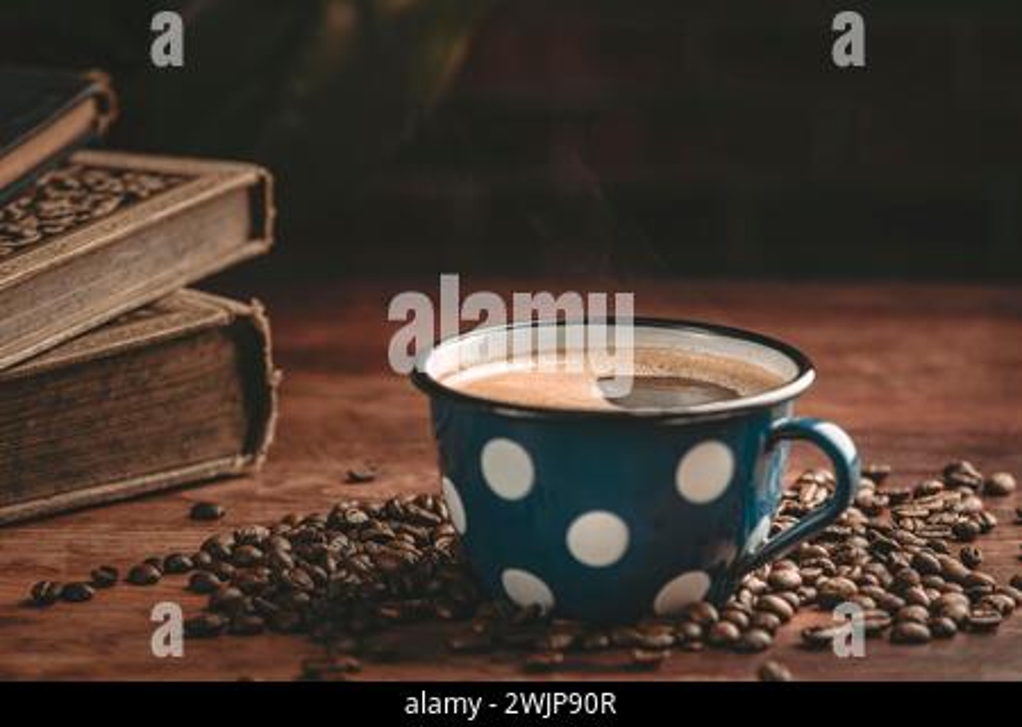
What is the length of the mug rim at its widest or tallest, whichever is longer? 9.8 centimeters
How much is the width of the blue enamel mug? 9.8 centimeters
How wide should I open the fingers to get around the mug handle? 2.4 centimeters
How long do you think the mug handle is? 4.2 centimeters
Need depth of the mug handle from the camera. 63.9 centimeters
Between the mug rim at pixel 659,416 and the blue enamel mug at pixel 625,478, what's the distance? 1.7 centimeters
